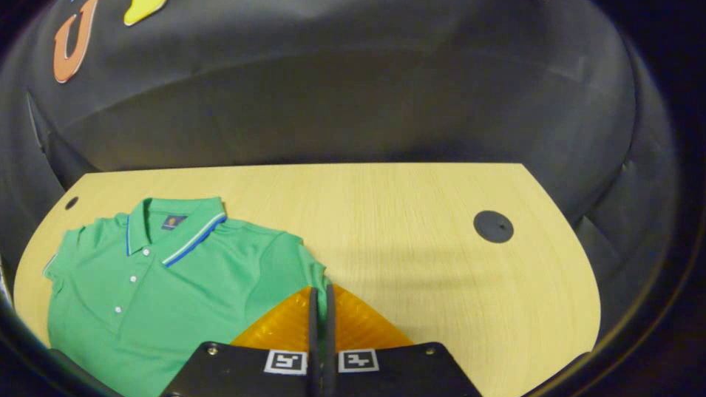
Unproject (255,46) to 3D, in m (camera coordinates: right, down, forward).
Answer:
(-0.115, -0.216, 0.219)

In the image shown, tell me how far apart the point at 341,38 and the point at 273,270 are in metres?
0.295

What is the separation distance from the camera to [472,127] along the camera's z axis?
1.019 feet

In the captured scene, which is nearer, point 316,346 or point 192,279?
point 316,346

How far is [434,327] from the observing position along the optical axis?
15.6 centimetres

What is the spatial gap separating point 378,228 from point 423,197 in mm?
82

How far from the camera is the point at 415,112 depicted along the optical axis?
0.980 feet

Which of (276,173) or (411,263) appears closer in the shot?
(411,263)

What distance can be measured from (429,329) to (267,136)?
342mm

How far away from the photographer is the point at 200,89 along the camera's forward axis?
0.841ft

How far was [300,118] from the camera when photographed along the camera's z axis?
30.6 centimetres

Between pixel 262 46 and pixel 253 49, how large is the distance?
1.3 centimetres

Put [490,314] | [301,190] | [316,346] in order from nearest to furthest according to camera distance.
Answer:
[316,346] < [490,314] < [301,190]

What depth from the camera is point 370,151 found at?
0.353 meters

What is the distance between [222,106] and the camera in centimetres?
28.1

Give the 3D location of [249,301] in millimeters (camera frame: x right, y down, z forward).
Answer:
(-91, 109, 183)

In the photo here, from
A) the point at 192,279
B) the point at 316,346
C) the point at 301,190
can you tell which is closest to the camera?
the point at 316,346

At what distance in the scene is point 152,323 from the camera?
13.8 centimetres

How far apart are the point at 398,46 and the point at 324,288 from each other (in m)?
0.294

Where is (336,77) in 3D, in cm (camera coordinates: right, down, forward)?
(-1.6, -17.1, 26.0)

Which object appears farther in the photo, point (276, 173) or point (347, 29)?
point (276, 173)

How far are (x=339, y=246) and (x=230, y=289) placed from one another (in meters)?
0.122

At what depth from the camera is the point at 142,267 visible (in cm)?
18.7
